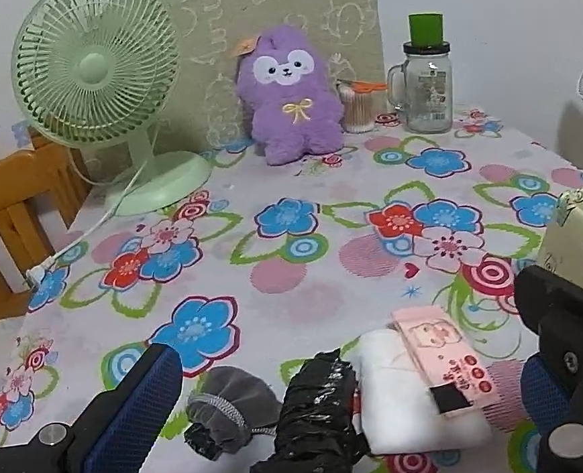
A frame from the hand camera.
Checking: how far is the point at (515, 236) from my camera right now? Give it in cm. 35.8 centimeters
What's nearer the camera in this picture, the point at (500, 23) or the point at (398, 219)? the point at (398, 219)
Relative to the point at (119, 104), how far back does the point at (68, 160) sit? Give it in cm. 18.7 centimeters
